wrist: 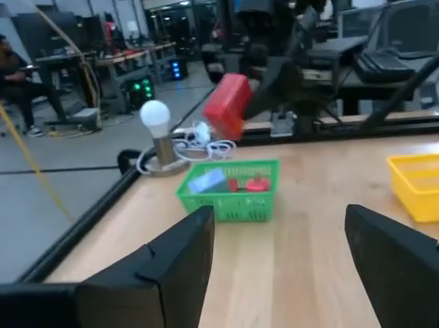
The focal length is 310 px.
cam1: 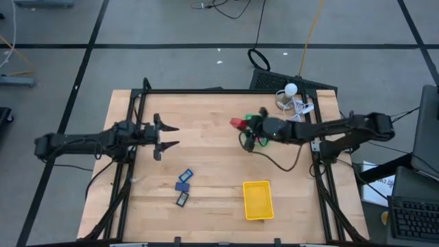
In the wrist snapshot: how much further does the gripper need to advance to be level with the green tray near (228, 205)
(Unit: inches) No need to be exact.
12

